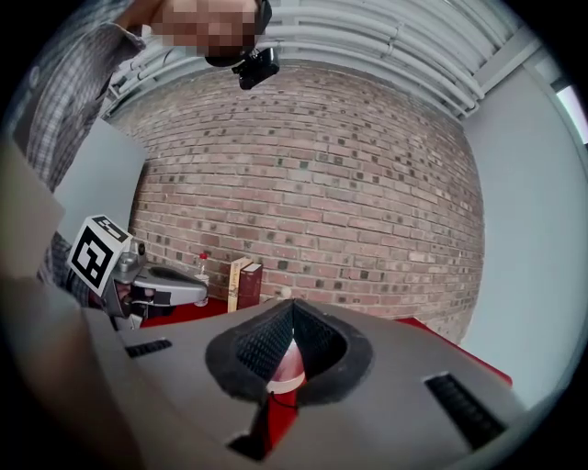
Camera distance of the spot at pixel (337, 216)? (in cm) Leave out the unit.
60.2
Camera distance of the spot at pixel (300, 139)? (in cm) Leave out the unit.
62.3
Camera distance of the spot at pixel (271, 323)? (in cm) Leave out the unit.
7.2
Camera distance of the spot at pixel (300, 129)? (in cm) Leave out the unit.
62.6
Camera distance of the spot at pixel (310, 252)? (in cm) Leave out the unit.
59.3
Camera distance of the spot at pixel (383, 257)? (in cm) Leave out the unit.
59.1
